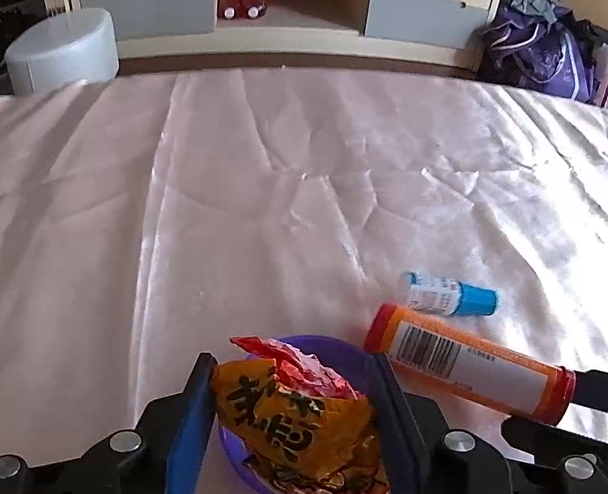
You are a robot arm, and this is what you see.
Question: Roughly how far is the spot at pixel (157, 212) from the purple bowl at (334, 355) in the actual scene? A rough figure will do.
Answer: Roughly 134 millimetres.

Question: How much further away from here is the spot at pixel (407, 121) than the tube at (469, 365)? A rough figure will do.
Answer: Roughly 173 millimetres.

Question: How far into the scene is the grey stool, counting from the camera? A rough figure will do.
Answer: Roughly 788 millimetres.

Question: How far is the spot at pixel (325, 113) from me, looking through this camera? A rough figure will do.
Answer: Roughly 327 millimetres.

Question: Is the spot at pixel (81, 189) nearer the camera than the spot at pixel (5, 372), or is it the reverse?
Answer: The spot at pixel (5, 372).

